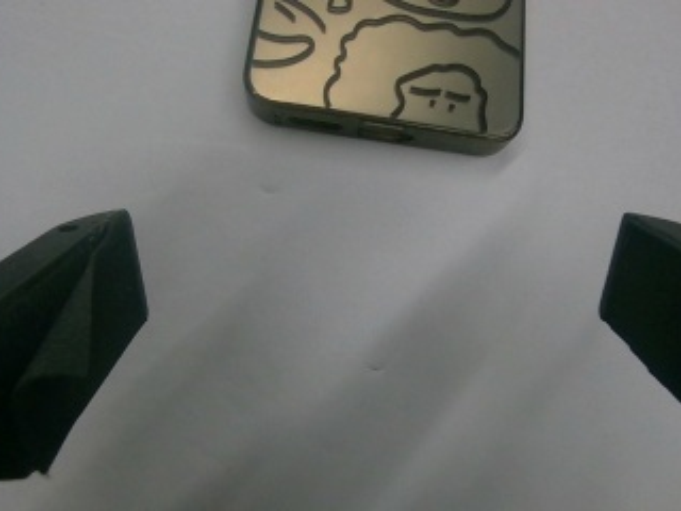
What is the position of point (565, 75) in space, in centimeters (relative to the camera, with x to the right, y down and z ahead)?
(7.4, -5.9, 14.9)

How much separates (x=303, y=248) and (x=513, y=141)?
0.07 metres

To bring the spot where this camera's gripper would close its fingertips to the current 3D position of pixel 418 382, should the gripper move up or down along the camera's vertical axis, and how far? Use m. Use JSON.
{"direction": "down", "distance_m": 0.037}

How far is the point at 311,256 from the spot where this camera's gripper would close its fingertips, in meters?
0.02

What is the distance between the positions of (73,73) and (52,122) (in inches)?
0.63

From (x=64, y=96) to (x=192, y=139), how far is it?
0.04m

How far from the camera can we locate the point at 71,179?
0.12 m

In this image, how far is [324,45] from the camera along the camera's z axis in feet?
0.42

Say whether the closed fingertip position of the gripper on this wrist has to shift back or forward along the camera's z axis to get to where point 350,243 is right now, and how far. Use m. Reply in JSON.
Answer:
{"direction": "forward", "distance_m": 0.020}

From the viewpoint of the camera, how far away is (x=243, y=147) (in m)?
0.13

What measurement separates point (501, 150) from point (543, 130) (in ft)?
0.06

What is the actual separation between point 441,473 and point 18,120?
0.15m

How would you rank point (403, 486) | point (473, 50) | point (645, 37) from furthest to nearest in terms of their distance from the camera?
1. point (645, 37)
2. point (473, 50)
3. point (403, 486)

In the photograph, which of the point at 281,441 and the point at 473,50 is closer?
the point at 281,441

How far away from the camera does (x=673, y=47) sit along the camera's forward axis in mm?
156

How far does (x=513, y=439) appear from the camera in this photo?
0.387ft

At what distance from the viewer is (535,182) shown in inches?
5.42

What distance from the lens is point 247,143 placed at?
132 mm

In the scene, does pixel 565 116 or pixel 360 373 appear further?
pixel 565 116

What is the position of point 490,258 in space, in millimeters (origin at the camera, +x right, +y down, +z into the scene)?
(43, 1, 130)

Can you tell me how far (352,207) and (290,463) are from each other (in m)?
0.07

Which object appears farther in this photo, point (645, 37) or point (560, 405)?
point (645, 37)

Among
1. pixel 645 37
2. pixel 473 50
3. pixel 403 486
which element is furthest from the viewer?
pixel 645 37

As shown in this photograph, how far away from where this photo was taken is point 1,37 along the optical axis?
0.436 ft

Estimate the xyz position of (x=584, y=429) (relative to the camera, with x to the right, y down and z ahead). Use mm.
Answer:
(65, 46, 120)

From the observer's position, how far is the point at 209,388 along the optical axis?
114mm

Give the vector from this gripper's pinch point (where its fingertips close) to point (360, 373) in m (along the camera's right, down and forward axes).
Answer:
(-0.002, 0.035, 0.011)
